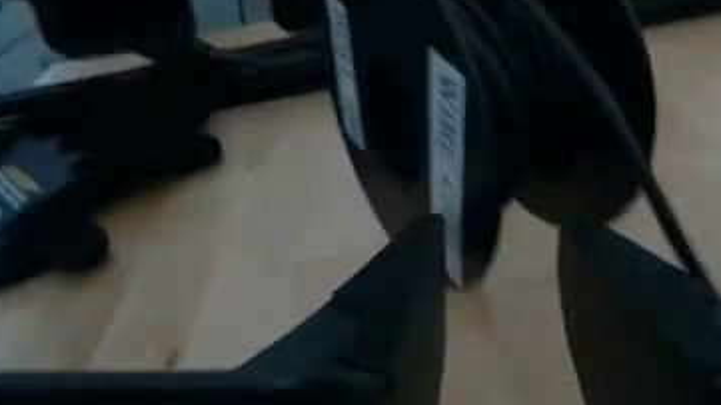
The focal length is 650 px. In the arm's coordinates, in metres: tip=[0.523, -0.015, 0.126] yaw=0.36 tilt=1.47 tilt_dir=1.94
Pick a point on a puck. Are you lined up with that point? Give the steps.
Puck: pixel (482, 108)
Spot straight below the gripper: below the picture
Gap right in the picture ~ 0.001 m
Gap up in the picture ~ 0.007 m
Picture right, in the arm's axes = (cos(yaw), sin(yaw)) = (cos(0.36), sin(0.36)) = (0.936, 0.352)
Picture up, in the arm's axes = (-sin(yaw), cos(yaw)) = (-0.352, 0.936)
Move = gap right * picture right + gap up * picture up = 0.001 * (0.936, 0.352) + 0.007 * (-0.352, 0.936) = (-0.002, 0.007) m
New position = tip + move = (0.523, -0.015) + (-0.002, 0.007) = (0.521, -0.008) m
Distance to move = sqrt((-0.002)**2 + 0.007**2) = 0.007 m
Lined up (within 0.02 m)? 0.007 < 0.02, so yes
